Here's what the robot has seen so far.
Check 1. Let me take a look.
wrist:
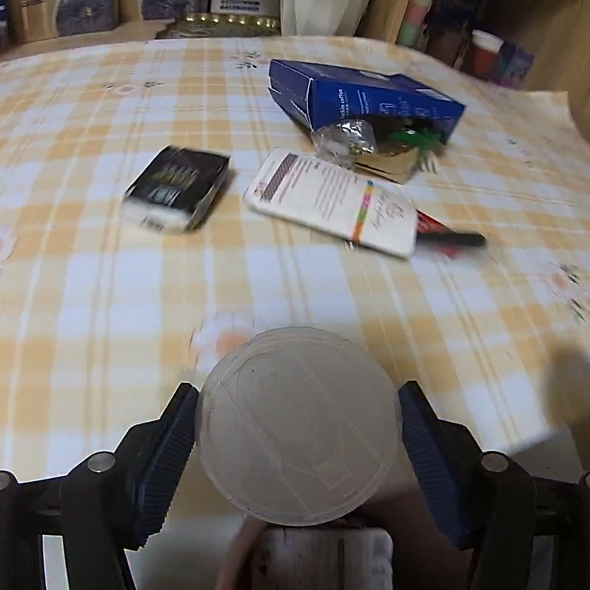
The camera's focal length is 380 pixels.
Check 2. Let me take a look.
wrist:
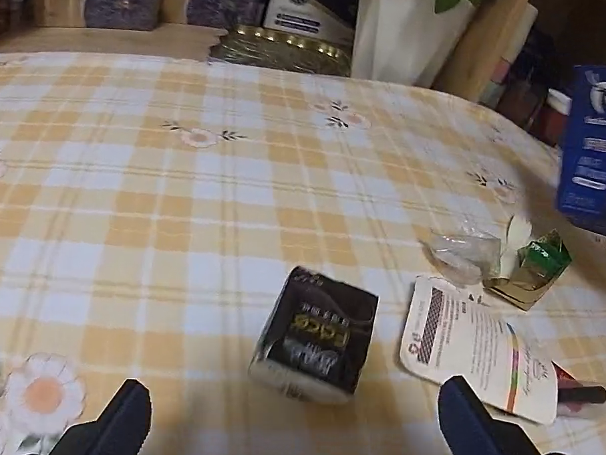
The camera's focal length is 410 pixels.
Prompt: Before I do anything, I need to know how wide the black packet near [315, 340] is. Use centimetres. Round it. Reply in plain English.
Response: The estimated width of the black packet near [315, 340] is 5cm.

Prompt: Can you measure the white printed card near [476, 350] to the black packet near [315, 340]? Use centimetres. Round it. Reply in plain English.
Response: A string stretched from the white printed card near [476, 350] to the black packet near [315, 340] would measure 10cm.

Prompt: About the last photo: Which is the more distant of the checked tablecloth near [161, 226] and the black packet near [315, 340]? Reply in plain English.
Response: Between the checked tablecloth near [161, 226] and the black packet near [315, 340], the object deeper in the scene is the checked tablecloth.

